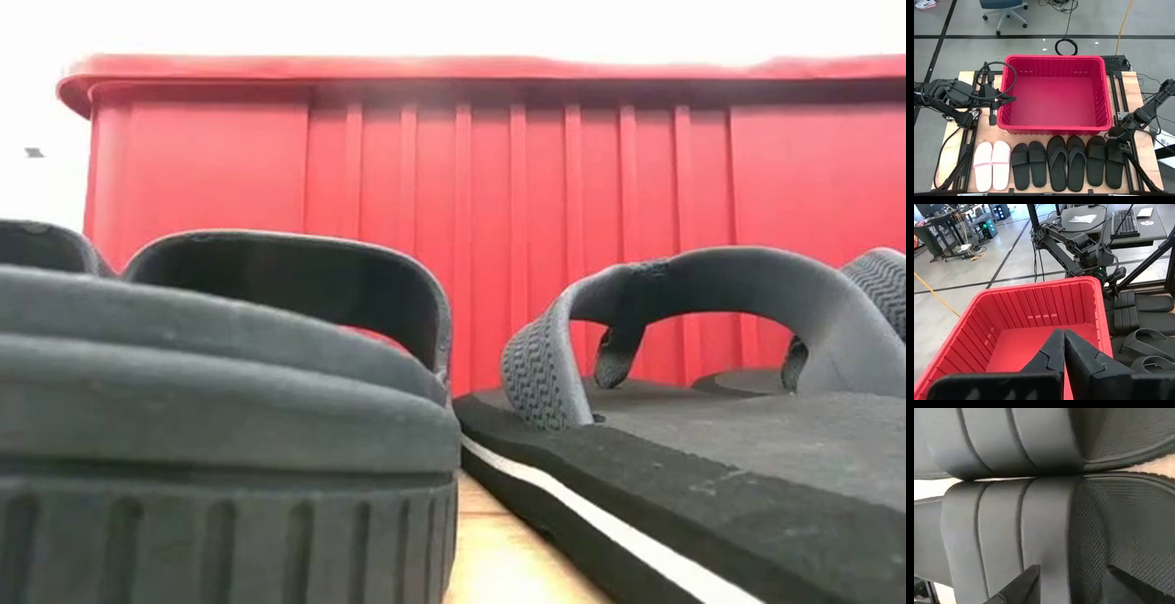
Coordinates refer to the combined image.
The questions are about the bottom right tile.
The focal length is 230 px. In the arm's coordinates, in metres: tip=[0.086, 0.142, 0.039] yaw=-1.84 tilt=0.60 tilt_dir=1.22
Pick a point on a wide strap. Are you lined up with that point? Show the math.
Wide strap: at (1004, 511)
Spot straight below the gripper: (1092, 556)
Error right in the image ≈ -0.043 m
Error up in the image ≈ 0.023 m
Image right, in the arm's axes = (cos(yaw), sin(yaw)) = (cos(-1.84), sin(-1.84)) = (-0.266, -0.964)
Image up, in the arm's axes = (-sin(yaw), cos(yaw)) = (0.964, -0.266)
Move = error right × image right + error up × image up = -0.043 × (-0.266, -0.964) + 0.023 × (0.964, -0.266) = (0.034, 0.035) m
New position = tip + move = (0.086, 0.142) + (0.034, 0.035) = (0.120, 0.177) m
Length of the move = √(0.034² + 0.035²) = 0.049 m
Lined up (within 0.02 m)? 0.049 ≥ 0.02, so no
